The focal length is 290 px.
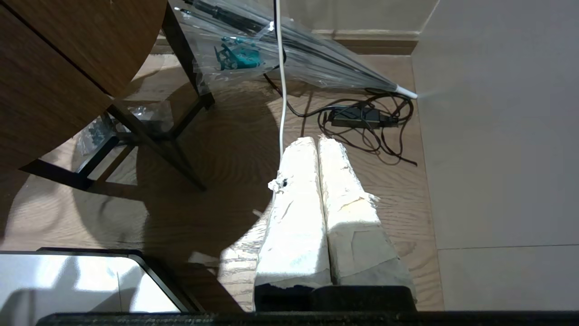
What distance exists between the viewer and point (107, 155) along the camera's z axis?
0.70m

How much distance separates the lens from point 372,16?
66.6cm

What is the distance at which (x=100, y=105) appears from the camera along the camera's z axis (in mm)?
261

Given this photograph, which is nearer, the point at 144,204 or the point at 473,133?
the point at 473,133

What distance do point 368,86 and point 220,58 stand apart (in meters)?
0.36

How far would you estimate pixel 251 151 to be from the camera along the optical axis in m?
0.70

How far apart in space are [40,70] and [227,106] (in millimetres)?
539

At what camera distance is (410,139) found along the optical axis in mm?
692

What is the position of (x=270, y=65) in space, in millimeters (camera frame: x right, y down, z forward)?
(-41, -224, 637)

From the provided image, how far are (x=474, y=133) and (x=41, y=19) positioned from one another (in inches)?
22.35

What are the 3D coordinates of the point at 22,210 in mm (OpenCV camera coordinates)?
(-613, 98, 664)

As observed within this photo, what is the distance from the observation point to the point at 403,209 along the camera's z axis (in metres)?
0.65

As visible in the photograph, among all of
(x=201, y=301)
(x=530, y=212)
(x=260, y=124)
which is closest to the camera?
(x=530, y=212)

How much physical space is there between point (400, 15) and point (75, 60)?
2.190 feet

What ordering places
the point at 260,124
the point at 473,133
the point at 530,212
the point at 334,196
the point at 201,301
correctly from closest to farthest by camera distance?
the point at 334,196, the point at 530,212, the point at 473,133, the point at 201,301, the point at 260,124

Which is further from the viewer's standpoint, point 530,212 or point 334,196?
point 530,212

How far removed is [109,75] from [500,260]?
0.55 metres

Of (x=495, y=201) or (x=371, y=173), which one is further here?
(x=371, y=173)

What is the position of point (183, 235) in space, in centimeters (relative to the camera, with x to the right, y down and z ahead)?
(-23.6, 15.1, 64.9)

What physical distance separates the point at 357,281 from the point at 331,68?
676 millimetres

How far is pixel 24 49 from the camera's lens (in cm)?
18.6

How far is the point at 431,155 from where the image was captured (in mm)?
645

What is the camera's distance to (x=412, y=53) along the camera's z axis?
758 millimetres
